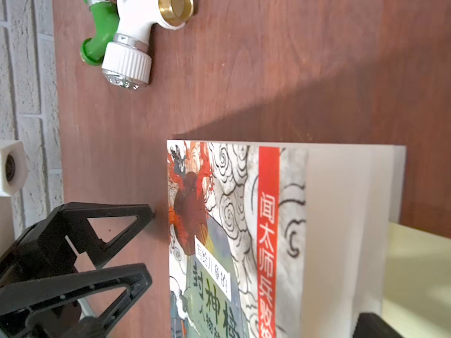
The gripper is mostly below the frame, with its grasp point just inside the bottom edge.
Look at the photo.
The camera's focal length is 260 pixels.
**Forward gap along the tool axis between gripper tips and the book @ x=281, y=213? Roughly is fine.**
2 cm along the approach axis.

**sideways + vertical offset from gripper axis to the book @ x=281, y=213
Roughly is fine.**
Move 2 cm right and 3 cm up.

